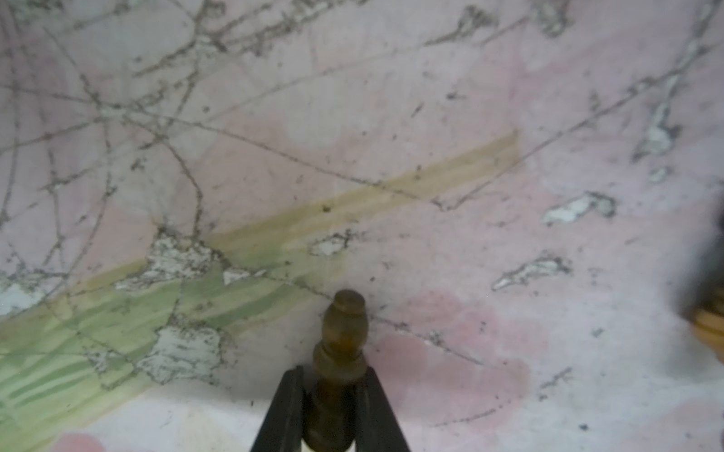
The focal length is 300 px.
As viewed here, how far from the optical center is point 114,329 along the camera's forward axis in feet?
0.275

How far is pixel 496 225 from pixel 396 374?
52mm

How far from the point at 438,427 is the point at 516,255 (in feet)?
0.200

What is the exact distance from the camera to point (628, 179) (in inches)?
3.33

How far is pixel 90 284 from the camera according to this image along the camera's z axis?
0.258 ft

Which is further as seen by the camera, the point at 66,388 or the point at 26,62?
the point at 66,388

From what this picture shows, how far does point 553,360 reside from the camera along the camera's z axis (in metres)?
0.102

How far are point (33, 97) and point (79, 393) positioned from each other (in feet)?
0.277

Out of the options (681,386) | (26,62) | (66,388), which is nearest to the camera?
(26,62)

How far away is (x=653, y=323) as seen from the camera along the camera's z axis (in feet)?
0.330

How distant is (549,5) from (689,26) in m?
0.032

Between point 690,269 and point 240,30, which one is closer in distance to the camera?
point 240,30

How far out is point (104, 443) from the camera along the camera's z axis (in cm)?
9.7

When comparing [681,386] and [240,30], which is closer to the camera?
[240,30]

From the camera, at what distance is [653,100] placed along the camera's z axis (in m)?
0.079

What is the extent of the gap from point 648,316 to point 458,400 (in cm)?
5.9

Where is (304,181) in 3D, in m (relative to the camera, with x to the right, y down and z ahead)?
(-0.015, -0.011, 0.076)

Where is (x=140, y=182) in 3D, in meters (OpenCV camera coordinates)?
(-0.056, -0.010, 0.071)

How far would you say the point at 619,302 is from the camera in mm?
97

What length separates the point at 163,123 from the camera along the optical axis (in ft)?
0.221

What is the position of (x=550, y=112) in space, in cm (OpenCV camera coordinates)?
(4.4, -2.5, 7.7)

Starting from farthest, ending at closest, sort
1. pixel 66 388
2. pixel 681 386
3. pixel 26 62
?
pixel 681 386, pixel 66 388, pixel 26 62

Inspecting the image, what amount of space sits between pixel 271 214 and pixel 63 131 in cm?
5.3
